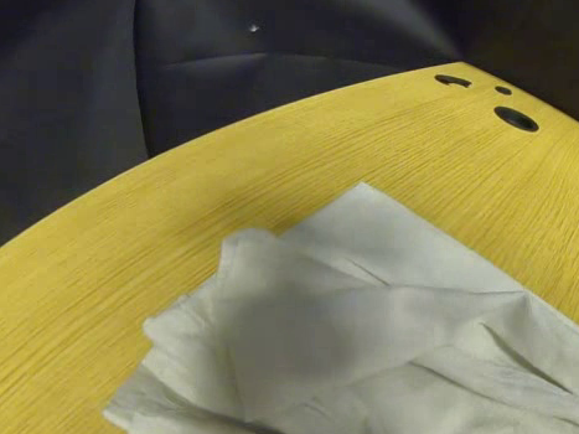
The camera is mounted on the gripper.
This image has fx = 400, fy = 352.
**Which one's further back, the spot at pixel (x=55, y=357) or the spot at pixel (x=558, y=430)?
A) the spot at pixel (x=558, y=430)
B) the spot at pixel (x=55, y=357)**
B

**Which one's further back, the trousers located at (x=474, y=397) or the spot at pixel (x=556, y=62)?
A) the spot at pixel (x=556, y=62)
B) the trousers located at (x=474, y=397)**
A

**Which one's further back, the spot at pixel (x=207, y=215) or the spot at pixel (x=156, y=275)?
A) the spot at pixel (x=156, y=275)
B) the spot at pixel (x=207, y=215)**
B

